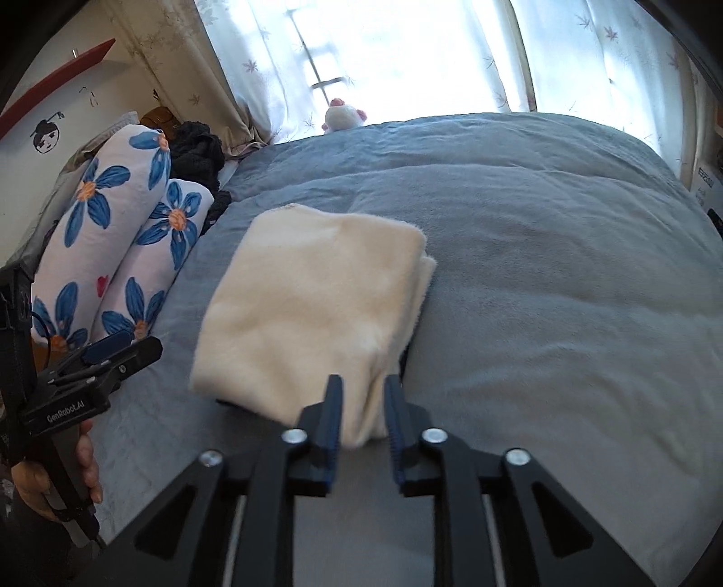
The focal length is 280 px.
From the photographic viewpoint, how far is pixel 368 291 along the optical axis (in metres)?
0.304

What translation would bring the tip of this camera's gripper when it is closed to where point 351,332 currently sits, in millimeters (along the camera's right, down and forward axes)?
(-13, -15, 155)

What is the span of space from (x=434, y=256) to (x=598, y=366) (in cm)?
28.7

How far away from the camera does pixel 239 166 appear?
3.198ft

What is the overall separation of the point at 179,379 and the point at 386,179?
1.973 feet

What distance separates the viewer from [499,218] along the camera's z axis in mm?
405

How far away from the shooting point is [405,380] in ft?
1.062

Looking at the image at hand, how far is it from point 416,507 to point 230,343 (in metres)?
0.281

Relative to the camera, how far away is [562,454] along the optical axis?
20.9 cm

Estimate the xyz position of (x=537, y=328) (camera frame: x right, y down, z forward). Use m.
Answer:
(0.219, 0.022, 0.300)

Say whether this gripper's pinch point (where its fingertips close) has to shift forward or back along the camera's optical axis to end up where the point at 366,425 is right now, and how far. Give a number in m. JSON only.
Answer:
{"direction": "forward", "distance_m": 0.121}

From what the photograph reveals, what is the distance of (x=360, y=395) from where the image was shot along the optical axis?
0.247 metres

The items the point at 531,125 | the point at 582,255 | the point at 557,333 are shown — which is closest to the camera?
the point at 557,333

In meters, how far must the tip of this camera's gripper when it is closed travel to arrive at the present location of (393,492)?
0.200

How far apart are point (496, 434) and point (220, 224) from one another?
2.691 feet

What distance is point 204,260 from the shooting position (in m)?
0.634

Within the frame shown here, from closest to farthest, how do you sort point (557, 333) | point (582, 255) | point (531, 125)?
point (557, 333) < point (582, 255) < point (531, 125)

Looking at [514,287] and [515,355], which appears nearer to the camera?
[515,355]

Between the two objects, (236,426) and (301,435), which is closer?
(301,435)

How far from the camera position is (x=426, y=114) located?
0.810m

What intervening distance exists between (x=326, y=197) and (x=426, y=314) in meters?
0.392

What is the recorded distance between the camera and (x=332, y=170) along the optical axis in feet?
2.214

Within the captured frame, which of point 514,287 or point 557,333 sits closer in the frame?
point 557,333

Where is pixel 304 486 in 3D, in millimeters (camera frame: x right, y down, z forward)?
(-17, 50, 66)

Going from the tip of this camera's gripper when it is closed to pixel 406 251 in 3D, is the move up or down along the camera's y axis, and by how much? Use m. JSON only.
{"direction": "up", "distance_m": 0.102}

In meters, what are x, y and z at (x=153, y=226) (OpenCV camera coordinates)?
(-0.565, -0.229, 0.566)

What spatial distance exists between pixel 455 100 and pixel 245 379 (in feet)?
3.384
